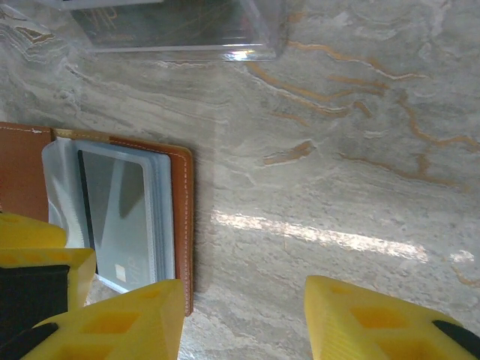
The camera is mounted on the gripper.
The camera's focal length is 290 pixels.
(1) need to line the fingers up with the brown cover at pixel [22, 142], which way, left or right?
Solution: left
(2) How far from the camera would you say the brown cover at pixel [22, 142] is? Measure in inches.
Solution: approx. 7.6 inches
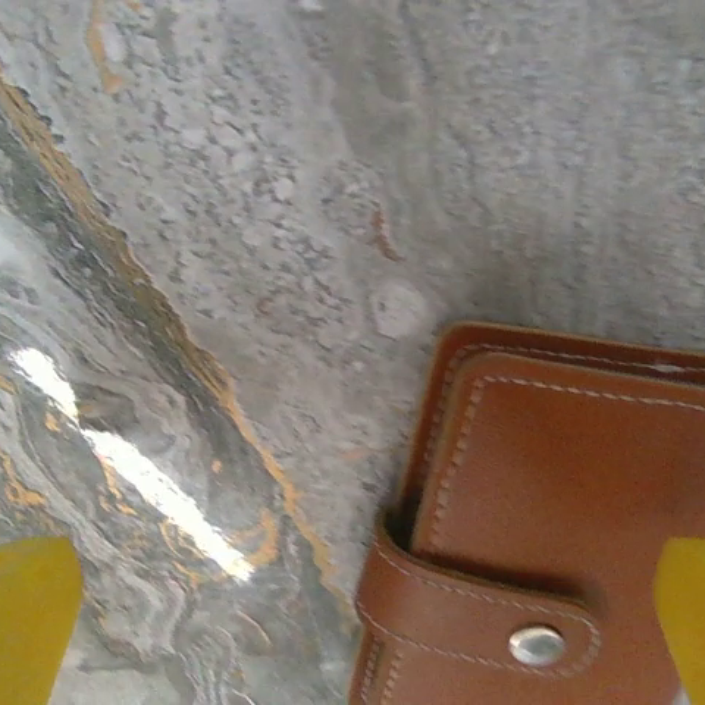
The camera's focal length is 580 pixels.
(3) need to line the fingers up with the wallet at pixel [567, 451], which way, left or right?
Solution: right
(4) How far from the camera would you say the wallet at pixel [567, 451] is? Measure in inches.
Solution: approx. 3.8 inches
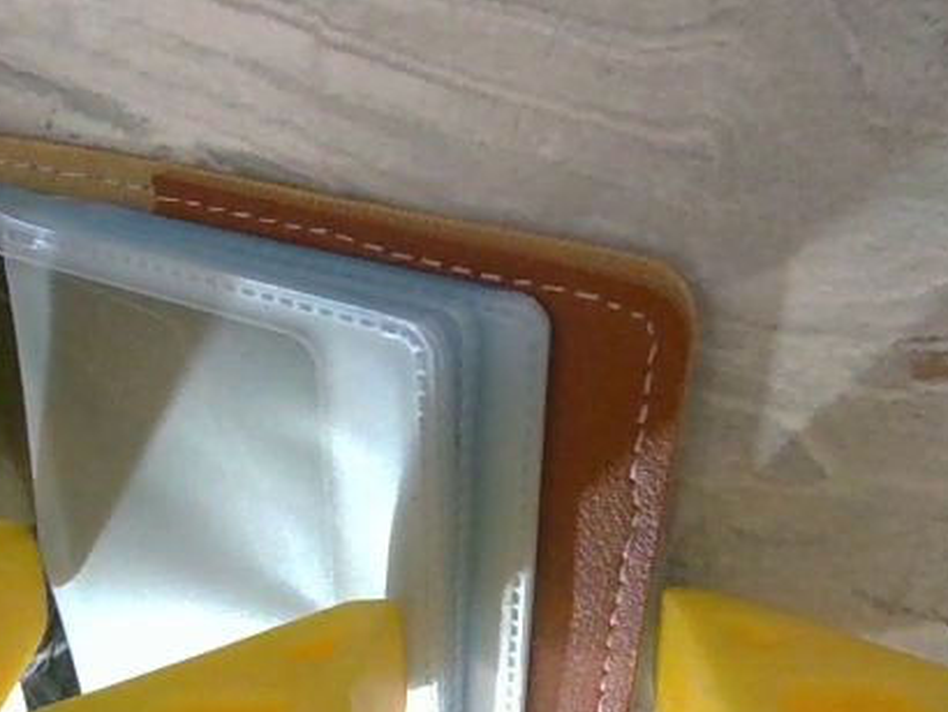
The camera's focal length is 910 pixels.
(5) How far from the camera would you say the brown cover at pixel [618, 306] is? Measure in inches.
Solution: approx. 3.2 inches
